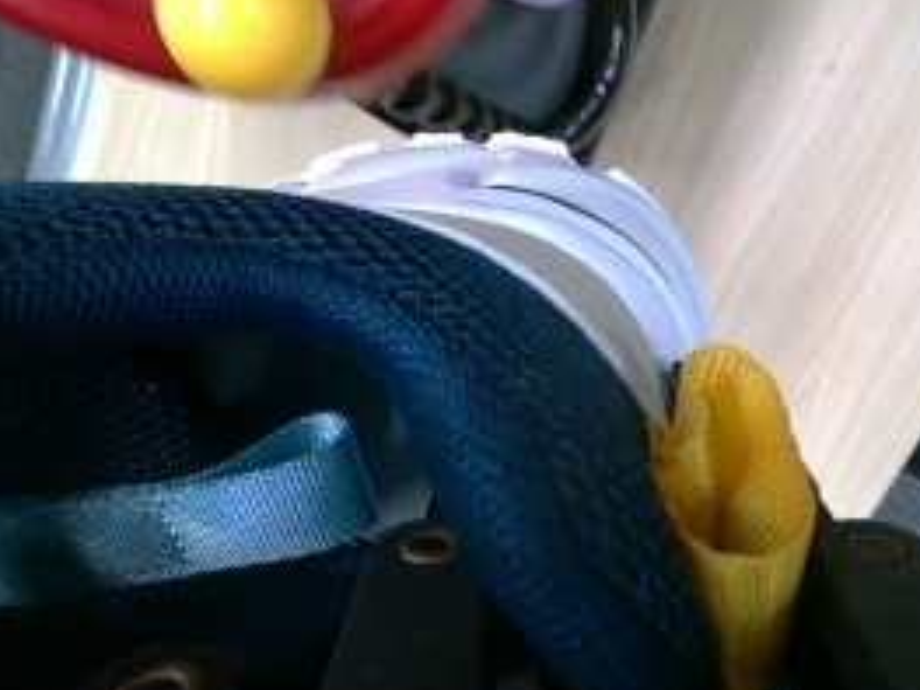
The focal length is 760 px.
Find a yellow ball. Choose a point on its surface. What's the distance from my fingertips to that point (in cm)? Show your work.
Where the fingertips would meet: at (604, 429), depth ≈ 11.4 cm
Yellow ball: at (239, 22), depth ≈ 13.5 cm
Forward = object depth - fingertip depth = 13.5 - 11.4 = 2.1 cm
Right of the fingertips ≈ -6.3 cm
Down from the fingertips ≈ -7.1 cm
Total distance = √(forward² + right² + down²) = √(2.1² + (-6.3)² + (-7.1)²) = 9.7 cm
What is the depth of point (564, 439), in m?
0.071
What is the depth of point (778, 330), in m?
0.462
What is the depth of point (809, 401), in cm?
46.7
